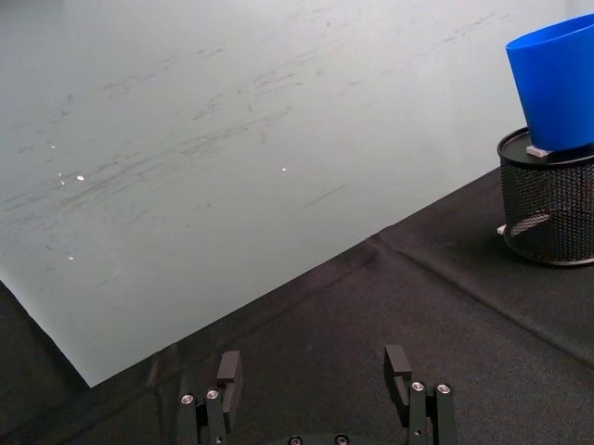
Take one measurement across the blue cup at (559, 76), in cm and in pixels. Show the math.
True span: about 9.5 cm
Opposite edges: (548, 26), (575, 150)
Apparent span = sqrt((575 - 548)^2 + (150 - 26)^2) = 127 px
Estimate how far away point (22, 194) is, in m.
0.578
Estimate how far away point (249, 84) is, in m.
0.643
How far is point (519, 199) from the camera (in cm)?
30.7
